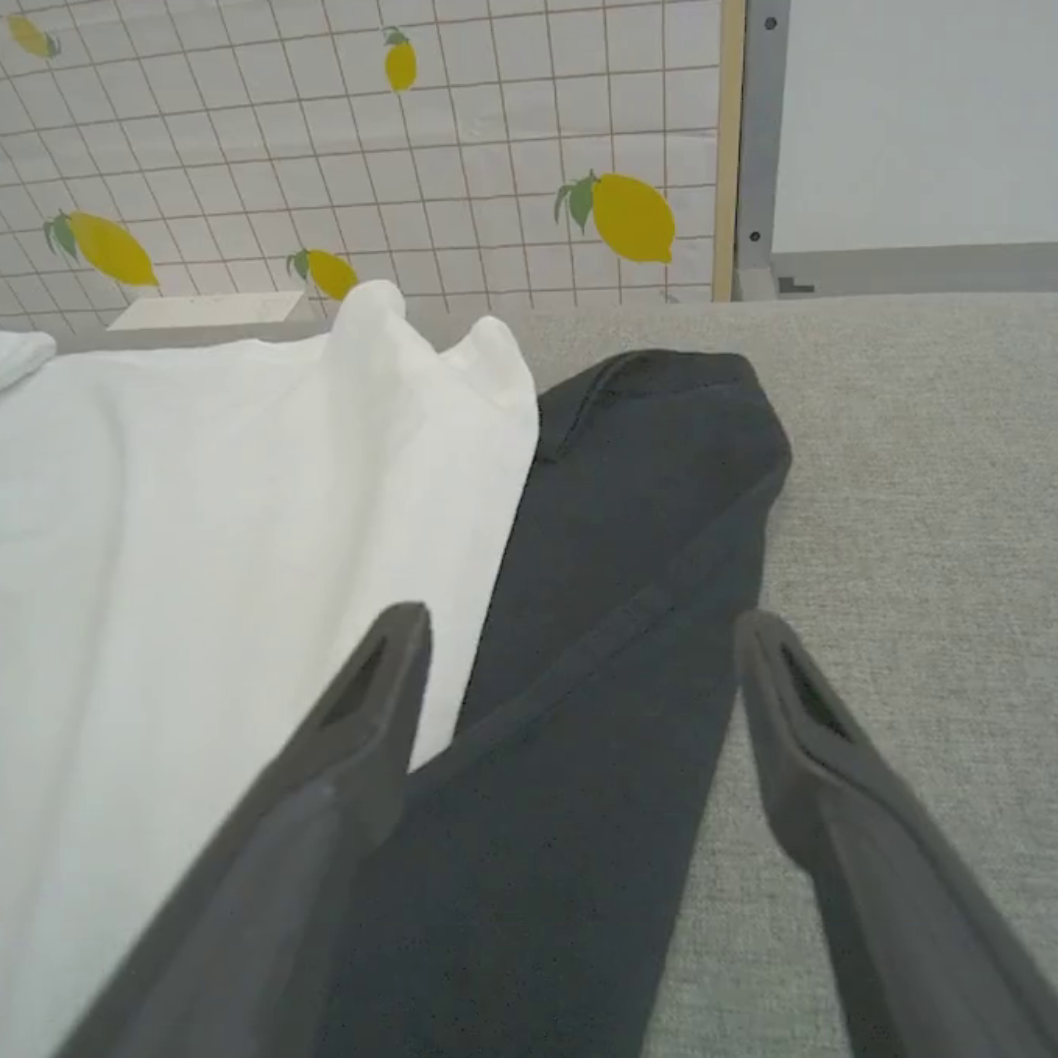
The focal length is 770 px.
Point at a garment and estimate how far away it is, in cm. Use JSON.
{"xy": [522, 882], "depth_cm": 14.1}
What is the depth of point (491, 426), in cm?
23.4
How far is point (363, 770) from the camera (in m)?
0.08
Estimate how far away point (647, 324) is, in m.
0.32
